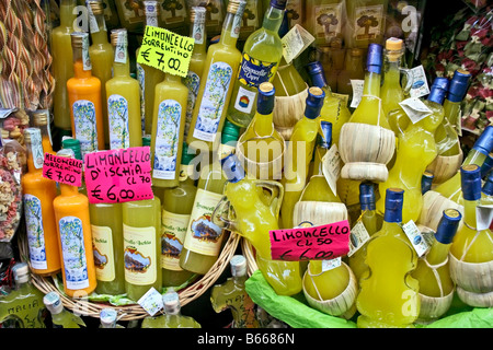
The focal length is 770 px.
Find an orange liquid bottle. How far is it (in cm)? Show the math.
Location: (75, 238)
Endpoints: (65, 149), (81, 295)
Size in the image = sqrt((81 - 65)^2 + (295 - 149)^2) = 147 px
Real size ≈ 29.1 cm
Depth = focal length * real size / size in the image = 770 * 29.1 / 147 = 152.4 cm
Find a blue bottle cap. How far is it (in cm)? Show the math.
Location: (448, 225)
Endpoints: (442, 243), (455, 209)
Size in the image = sqrt((455 - 442)^2 + (243 - 209)^2) = 36 px
Real size ≈ 6.1 cm
Depth = focal length * real size / size in the image = 770 * 6.1 / 36 = 130.5 cm
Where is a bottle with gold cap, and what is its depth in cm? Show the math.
Location: (39, 209)
Endpoints: (31, 128), (46, 275)
Size in the image = sqrt((46 - 31)^2 + (275 - 128)^2) = 148 px
Real size ≈ 29.2 cm
Depth = focal length * real size / size in the image = 770 * 29.2 / 148 = 151.9 cm
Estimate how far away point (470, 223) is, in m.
1.331
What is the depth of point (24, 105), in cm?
153.8
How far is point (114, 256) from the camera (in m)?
1.571
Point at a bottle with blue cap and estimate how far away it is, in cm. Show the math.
Location: (415, 154)
Endpoints: (403, 220), (440, 78)
Size in the image = sqrt((440 - 403)^2 + (220 - 78)^2) = 147 px
Real size ≈ 27.2 cm
Depth = focal length * real size / size in the image = 770 * 27.2 / 147 = 142.5 cm
